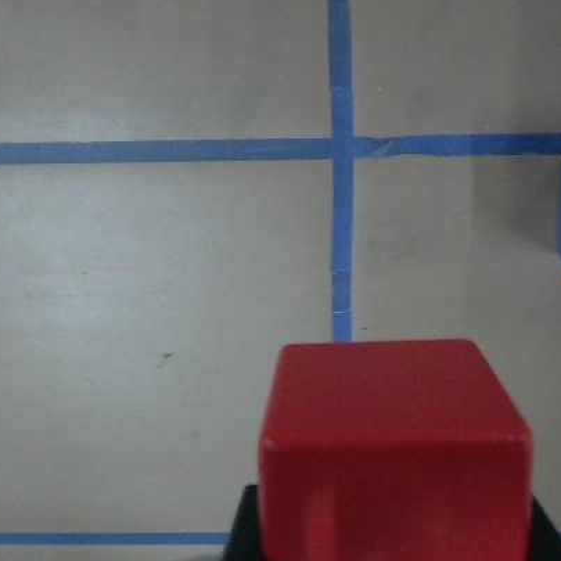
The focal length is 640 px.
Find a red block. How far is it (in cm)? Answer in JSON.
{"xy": [396, 443], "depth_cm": 11.7}
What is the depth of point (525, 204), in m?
0.31
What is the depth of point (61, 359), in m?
0.34
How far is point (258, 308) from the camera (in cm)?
33.1
